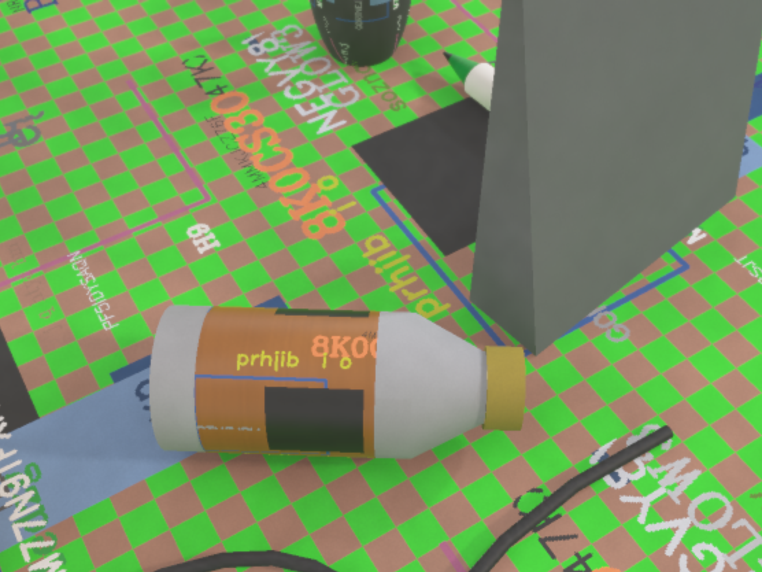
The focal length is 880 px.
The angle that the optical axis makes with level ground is 51 deg.
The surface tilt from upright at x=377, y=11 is 2 deg.
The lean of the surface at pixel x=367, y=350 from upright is 83 deg.
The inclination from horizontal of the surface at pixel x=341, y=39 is 78 deg.
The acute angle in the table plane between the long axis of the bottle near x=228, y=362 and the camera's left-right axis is 3 deg.
